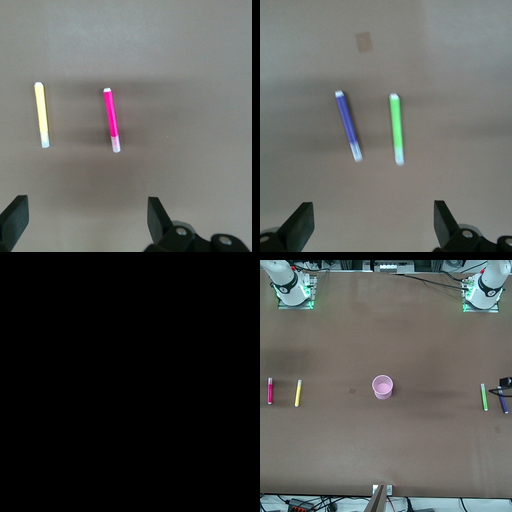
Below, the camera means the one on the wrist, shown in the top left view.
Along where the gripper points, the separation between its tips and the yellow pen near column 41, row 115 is 24.3 centimeters.
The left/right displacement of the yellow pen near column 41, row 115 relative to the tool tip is 10.8 centimeters to the left.
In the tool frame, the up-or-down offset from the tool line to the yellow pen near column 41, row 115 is 5.5 centimeters up.
